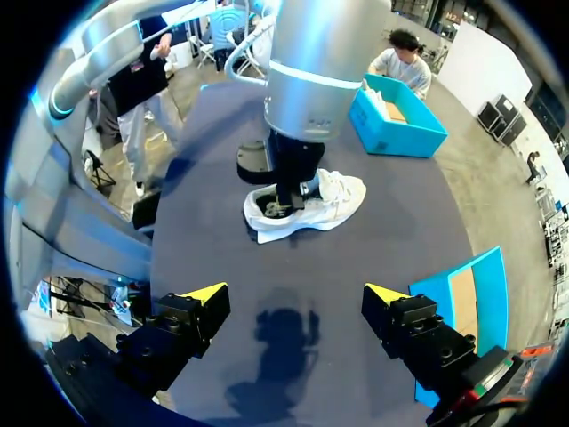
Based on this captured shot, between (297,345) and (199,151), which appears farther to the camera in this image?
(199,151)

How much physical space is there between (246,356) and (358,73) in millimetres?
490

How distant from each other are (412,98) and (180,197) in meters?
0.934

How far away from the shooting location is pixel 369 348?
32.5 cm

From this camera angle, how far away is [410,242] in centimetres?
43.2

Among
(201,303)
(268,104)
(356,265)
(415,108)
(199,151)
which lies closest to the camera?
(201,303)

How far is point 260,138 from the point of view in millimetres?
543

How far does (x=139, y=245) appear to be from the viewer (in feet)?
1.947

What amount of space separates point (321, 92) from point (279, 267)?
34.0 cm

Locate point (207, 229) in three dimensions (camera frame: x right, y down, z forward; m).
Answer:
(-0.216, 0.027, 0.417)

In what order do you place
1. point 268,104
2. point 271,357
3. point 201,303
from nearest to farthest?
point 201,303 < point 268,104 < point 271,357

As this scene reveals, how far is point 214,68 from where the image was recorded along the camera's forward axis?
2430 millimetres

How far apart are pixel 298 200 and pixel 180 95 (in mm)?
3168

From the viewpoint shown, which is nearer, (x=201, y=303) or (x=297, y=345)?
(x=201, y=303)

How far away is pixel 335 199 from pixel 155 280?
47.6 cm

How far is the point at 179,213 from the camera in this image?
1.406 feet

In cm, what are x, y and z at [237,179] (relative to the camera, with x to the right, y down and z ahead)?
(-15.8, -10.6, 47.8)

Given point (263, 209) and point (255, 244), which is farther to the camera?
point (255, 244)

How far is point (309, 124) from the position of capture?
0.556 ft

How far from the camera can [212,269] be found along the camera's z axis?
0.382m

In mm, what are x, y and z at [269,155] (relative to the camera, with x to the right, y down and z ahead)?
(-36, -86, 241)

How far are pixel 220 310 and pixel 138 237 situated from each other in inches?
33.49

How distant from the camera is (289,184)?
0.274 metres
